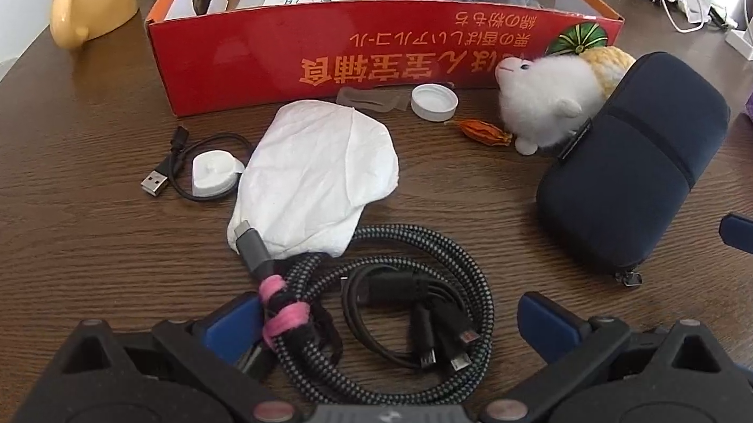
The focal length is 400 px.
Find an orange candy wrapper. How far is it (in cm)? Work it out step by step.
Position in the image: (482, 131)
Endpoints: (454, 123), (510, 142)
Size in pixels = √((510 − 454)² + (142 − 123)²) = 59 px
Real size ≈ 3.7 cm
Distance = focal length × real size / size in pixels = 400 × 3.7 / 59 = 25.1 cm
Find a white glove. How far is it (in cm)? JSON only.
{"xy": [314, 173], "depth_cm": 19.2}
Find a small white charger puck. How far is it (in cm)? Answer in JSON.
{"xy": [213, 173], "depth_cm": 19.3}
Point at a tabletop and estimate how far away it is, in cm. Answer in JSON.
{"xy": [75, 215], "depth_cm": 17.7}
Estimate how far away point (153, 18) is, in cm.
18.0
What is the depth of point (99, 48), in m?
0.291
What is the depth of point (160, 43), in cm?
18.4
